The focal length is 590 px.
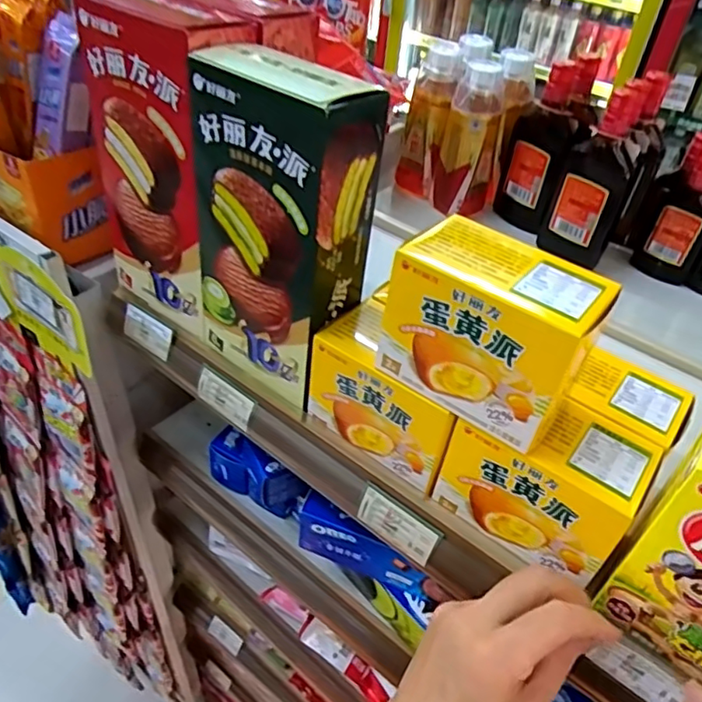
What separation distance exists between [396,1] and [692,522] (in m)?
2.240

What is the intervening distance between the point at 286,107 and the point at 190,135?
9.7 centimetres

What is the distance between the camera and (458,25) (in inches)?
86.56

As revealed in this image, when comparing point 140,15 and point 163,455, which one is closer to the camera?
point 140,15

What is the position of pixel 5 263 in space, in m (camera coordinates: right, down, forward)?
(-0.313, -0.080, 0.531)

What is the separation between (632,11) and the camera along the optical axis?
175.8 cm

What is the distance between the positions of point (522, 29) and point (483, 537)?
2059 millimetres

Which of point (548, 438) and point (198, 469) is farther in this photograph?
point (198, 469)

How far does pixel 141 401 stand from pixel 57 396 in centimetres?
9.3

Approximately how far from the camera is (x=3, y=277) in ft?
1.795

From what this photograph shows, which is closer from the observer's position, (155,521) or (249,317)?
(249,317)

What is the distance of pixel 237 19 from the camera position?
1.269 feet

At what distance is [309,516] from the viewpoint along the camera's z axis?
0.502 m

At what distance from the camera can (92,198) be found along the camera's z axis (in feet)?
1.807

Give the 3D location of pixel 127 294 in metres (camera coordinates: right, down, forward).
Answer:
(-0.202, -0.051, 0.528)

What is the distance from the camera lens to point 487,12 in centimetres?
205.9

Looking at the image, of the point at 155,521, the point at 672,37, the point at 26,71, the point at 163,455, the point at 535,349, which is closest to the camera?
the point at 535,349

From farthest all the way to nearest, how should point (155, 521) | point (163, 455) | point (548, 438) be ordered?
point (155, 521) → point (163, 455) → point (548, 438)

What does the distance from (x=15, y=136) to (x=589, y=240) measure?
610 mm

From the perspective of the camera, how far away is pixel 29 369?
1.983 feet

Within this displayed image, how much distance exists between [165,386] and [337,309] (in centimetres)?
34.1

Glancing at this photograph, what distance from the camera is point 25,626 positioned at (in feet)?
4.616

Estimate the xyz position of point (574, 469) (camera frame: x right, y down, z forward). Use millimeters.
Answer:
(123, 65, 323)
